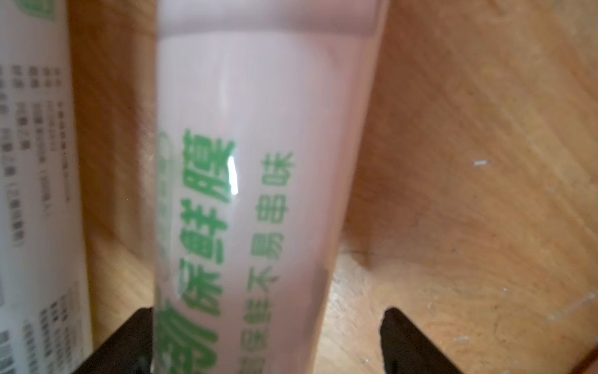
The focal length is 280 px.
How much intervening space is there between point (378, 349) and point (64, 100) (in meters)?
0.144

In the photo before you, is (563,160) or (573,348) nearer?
(563,160)

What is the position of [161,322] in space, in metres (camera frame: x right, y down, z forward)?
(-0.033, 0.030, 0.065)

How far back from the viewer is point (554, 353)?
0.459 feet

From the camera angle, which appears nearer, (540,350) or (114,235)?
(114,235)

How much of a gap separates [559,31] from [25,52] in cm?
14.7

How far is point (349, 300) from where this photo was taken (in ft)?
0.398

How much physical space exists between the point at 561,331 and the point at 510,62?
0.109 meters

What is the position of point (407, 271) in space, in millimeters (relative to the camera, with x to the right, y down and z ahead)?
(41, 30, 119)

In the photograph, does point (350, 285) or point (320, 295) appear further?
point (350, 285)

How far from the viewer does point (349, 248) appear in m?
0.113

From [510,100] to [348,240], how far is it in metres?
0.070

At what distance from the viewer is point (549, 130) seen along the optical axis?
105 mm

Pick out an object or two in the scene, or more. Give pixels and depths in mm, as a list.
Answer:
- white-green roll [262, 202]: 51 mm

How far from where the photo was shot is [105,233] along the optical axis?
0.329 ft

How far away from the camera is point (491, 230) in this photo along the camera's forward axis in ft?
0.381

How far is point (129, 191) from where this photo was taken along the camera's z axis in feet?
0.315

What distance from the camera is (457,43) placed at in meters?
0.092
